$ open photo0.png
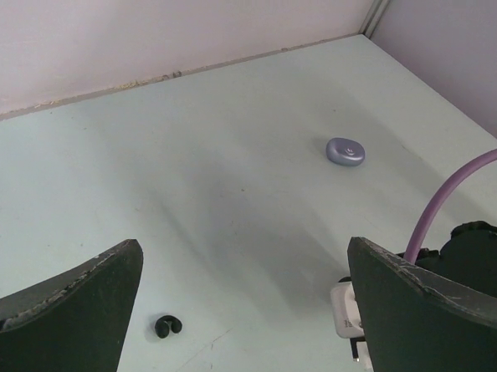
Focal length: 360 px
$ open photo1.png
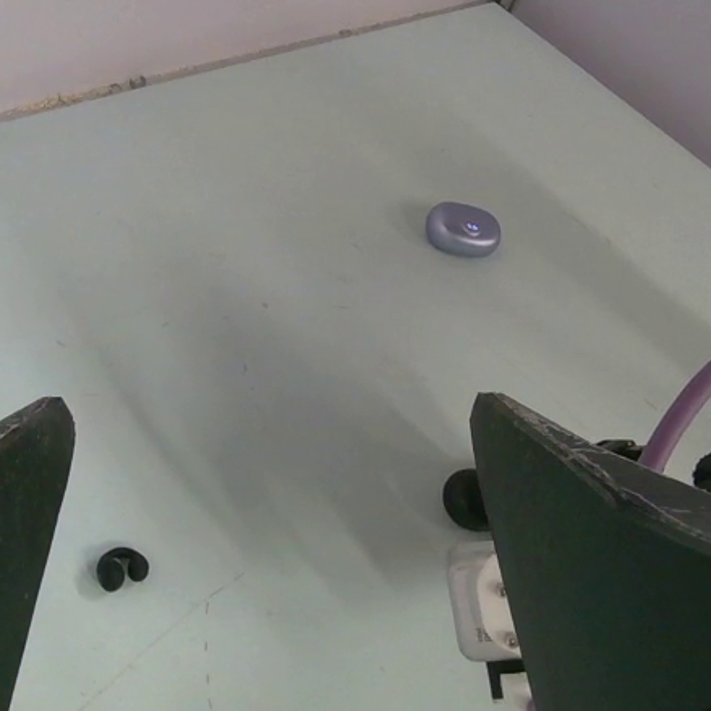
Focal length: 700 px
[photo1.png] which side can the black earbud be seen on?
Left.
